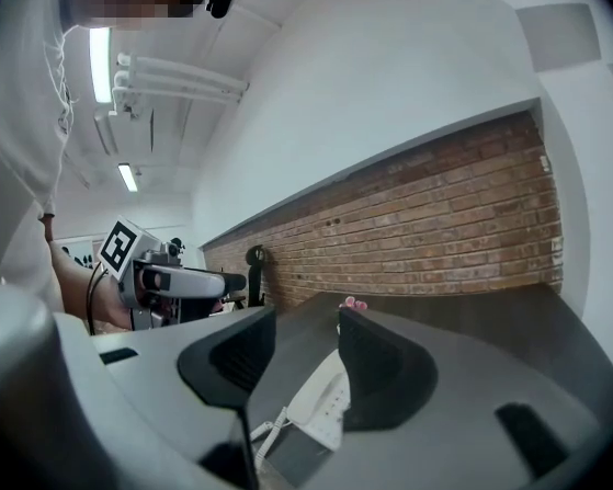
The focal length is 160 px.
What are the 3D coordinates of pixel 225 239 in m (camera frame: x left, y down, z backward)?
(1.313, -0.073, -2.519)

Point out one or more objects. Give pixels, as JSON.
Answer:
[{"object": "phone", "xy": [316, 401]}]

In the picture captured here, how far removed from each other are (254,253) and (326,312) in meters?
0.868

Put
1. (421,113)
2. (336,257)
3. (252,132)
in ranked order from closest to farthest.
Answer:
(421,113), (336,257), (252,132)

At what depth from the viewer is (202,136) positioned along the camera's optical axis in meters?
2.189

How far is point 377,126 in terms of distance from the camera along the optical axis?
0.568 meters

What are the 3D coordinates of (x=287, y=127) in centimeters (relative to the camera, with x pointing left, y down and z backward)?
(12.3, -77.5, -93.5)

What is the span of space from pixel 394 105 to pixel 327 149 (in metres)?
0.382

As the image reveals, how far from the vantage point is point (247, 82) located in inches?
48.08

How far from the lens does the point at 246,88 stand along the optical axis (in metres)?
1.248

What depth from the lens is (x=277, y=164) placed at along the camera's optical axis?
1066 millimetres

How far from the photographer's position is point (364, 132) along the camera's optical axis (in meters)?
0.614

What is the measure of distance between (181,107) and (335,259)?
9.070ft

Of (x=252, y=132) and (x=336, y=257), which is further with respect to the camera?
(x=252, y=132)

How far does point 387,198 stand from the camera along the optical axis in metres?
0.742

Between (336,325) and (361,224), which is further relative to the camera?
(361,224)

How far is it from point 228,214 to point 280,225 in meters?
0.900

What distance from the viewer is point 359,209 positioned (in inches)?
34.00
